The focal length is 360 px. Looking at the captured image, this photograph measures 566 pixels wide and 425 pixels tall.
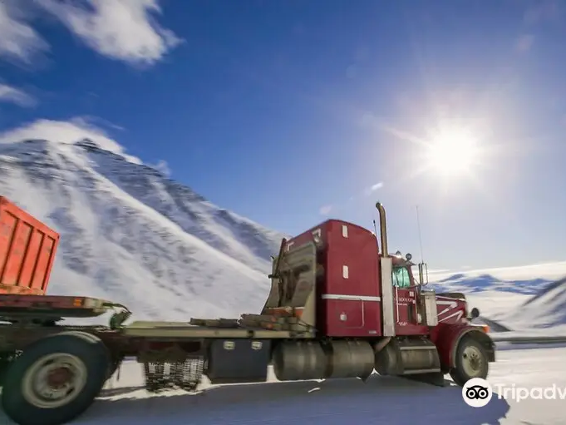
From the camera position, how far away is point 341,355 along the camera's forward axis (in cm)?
716

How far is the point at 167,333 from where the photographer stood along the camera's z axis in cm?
601

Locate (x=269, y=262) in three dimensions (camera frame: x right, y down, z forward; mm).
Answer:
(-1844, 7107, 50505)

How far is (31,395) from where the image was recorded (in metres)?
5.09

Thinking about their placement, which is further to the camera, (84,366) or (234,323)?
(234,323)

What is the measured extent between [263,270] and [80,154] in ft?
170

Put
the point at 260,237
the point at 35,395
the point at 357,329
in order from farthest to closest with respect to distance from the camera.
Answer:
the point at 260,237, the point at 357,329, the point at 35,395

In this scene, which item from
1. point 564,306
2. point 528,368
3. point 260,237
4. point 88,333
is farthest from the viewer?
point 260,237

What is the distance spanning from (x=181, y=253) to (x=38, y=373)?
3678 cm

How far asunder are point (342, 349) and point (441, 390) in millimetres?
2435

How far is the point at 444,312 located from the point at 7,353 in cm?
908

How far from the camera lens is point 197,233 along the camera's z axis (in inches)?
2195

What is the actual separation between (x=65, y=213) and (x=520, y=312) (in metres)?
60.0

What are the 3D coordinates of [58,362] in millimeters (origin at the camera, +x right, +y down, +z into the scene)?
(-3271, 2188, 5311)

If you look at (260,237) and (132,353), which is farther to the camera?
(260,237)

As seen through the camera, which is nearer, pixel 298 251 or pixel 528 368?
pixel 298 251

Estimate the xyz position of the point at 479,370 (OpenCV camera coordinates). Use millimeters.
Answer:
(4609, 3697, 8137)

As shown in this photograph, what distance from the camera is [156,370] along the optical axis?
627 cm

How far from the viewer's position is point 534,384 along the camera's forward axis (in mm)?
7545

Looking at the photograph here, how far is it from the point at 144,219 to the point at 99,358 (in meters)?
44.9

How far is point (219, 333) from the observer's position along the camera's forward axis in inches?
247

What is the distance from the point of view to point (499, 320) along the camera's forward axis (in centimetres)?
4364

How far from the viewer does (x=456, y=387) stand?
776cm
